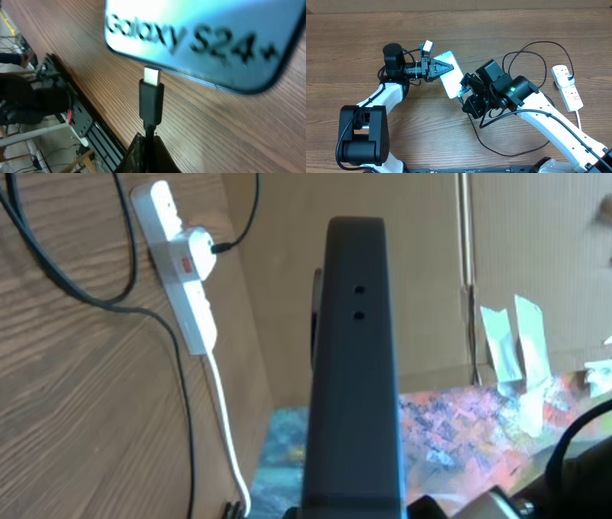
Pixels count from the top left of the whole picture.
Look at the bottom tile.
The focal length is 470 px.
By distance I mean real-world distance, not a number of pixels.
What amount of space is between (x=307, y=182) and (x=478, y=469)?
0.736 meters

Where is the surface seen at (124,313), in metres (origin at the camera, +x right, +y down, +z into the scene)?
(-0.172, -0.031, 0.453)

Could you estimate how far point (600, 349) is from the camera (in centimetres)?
95.8

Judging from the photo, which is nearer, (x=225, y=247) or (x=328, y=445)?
(x=328, y=445)

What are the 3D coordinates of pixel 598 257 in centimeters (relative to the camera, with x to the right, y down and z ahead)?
(56.8, -17.0, 89.7)

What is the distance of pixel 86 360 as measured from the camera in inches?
15.04

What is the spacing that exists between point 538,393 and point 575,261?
282 mm

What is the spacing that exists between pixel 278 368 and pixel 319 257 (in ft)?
0.823

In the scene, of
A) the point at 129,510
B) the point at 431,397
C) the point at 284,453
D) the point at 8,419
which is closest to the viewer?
the point at 8,419

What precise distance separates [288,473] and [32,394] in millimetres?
837

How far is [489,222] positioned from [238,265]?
480 mm

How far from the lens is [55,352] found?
345 millimetres

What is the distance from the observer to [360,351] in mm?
86

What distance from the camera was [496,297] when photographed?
36.55 inches

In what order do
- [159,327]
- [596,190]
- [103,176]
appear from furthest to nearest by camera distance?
[596,190] > [159,327] > [103,176]

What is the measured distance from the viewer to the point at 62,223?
0.380 meters

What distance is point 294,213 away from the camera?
0.894 meters

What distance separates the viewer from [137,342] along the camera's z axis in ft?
1.535

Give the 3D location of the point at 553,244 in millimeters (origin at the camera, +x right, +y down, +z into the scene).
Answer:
(474, -193, 891)

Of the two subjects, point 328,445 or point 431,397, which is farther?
point 431,397

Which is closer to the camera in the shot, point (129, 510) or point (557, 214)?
point (129, 510)

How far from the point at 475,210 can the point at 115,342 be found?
27.92 inches

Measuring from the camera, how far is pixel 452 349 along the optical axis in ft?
3.182
